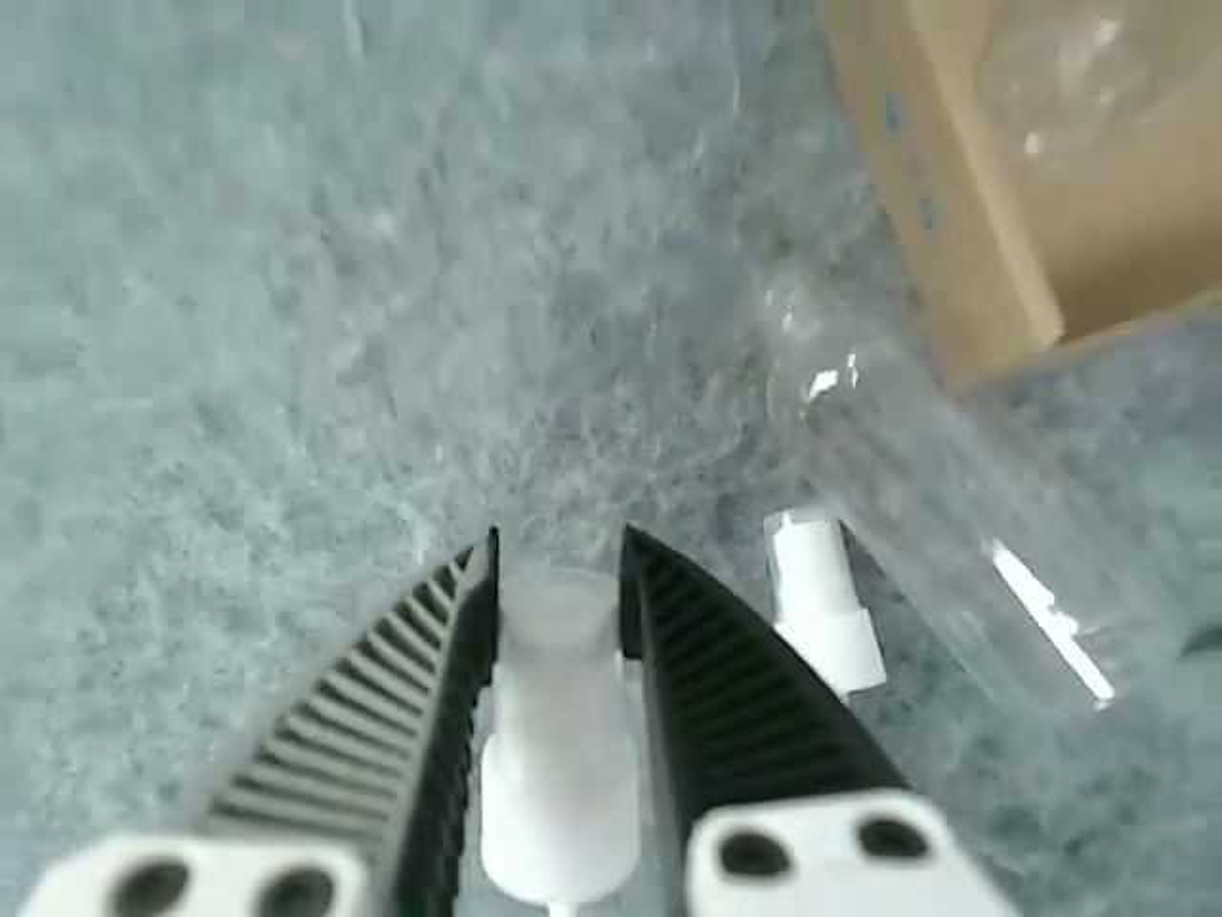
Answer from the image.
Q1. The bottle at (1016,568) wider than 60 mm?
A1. No.

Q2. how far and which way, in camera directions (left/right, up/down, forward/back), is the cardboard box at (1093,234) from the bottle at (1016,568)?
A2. 21 mm right, 77 mm up, 7 mm forward.

